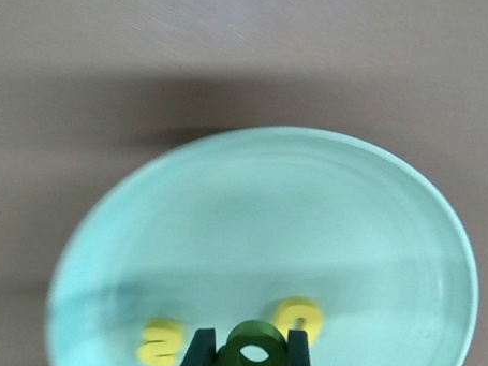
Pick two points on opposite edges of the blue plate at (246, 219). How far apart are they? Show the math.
Actual span ≈ 18.2 cm
Opposite edges: (61, 258), (476, 271)
Span in pixels = √((476 − 61)² + (271 − 258)²) = 415 px
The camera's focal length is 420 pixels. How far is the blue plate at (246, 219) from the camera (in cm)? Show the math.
Depth = focal length × actual span / span in pixels = 420 × 18.2 / 415 = 18.4 cm
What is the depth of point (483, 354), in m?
0.246
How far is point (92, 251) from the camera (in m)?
0.176
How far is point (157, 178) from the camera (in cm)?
17.0
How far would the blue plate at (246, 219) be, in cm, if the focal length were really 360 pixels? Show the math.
Depth = focal length × actual span / span in pixels = 360 × 18.2 / 415 = 15.8 cm
